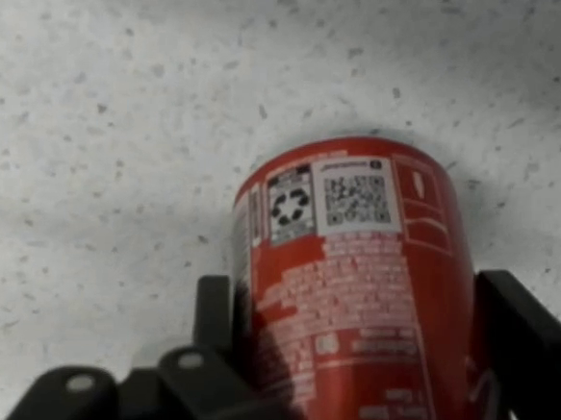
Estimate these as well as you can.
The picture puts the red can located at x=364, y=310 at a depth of 14 cm.
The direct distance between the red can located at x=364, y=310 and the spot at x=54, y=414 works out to 6 cm.
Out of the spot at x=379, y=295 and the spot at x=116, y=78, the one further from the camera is the spot at x=116, y=78.
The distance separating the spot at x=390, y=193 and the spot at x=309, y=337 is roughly 4 cm.
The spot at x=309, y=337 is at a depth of 14 cm.
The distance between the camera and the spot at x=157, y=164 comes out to 18 cm.
